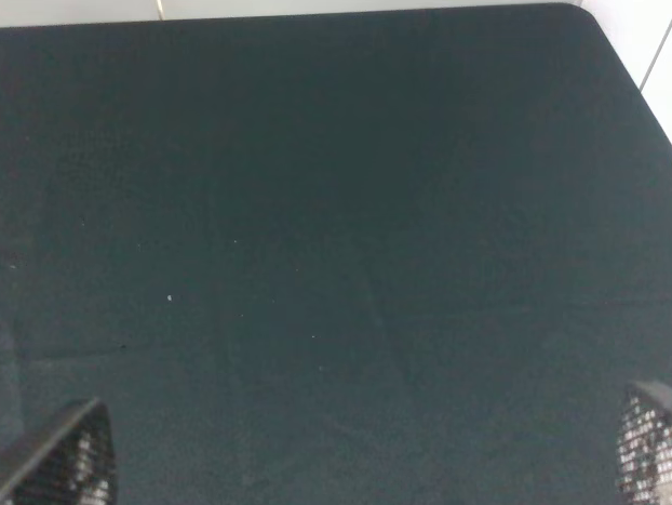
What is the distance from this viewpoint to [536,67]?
0.612 m

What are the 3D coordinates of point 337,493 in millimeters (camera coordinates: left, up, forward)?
(-1, -130, 356)

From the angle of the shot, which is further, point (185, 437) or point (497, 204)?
point (497, 204)

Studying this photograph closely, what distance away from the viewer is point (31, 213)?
1.561ft

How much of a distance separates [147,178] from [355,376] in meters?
0.227

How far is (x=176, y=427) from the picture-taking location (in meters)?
0.377

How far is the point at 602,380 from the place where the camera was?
0.405m

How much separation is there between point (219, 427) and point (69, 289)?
0.472ft

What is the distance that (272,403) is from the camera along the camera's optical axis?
38.8cm

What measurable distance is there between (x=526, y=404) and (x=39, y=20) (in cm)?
56.5

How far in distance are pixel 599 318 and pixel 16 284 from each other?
0.382 meters

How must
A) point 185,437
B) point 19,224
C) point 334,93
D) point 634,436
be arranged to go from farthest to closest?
point 334,93, point 19,224, point 185,437, point 634,436

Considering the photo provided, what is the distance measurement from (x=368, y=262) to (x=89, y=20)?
398mm

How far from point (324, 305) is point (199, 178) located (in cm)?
15.1

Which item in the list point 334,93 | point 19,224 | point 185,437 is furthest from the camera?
point 334,93

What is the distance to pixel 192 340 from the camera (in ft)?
1.357

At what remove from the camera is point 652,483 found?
3.90 inches

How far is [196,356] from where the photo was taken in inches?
16.01

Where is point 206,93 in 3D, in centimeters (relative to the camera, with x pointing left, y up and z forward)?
(11.1, 13.7, 57.1)

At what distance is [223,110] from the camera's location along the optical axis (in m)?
0.557

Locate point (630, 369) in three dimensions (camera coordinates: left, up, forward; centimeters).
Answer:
(-18.3, -7.2, 41.1)

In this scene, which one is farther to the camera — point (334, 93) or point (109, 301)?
point (334, 93)
